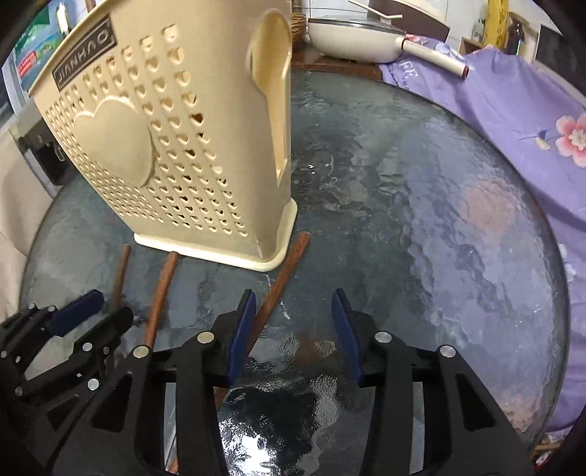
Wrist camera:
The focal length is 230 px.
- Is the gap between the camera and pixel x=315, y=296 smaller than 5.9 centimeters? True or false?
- false
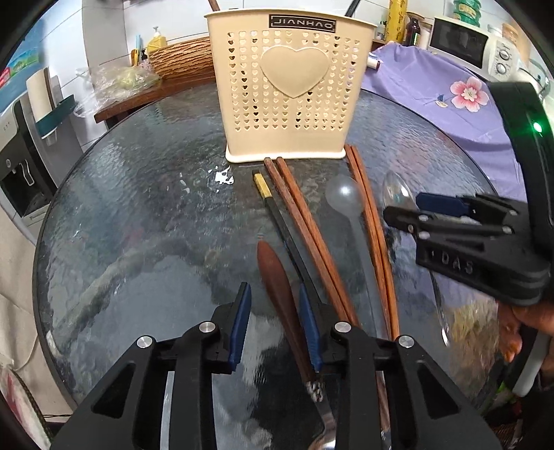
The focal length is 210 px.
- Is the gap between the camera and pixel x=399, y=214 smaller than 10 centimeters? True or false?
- false
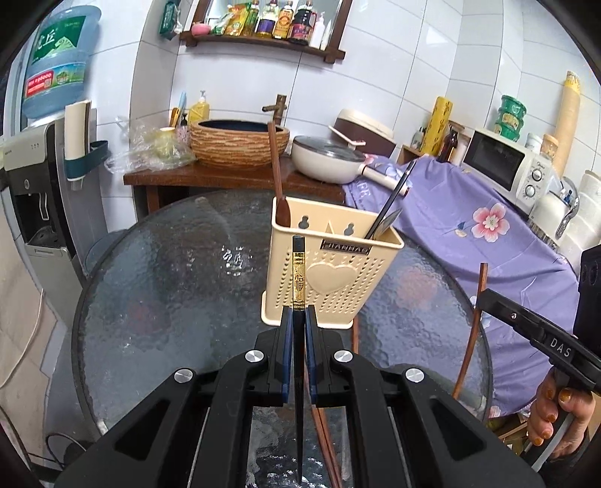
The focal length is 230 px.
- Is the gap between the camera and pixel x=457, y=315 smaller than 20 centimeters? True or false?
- false
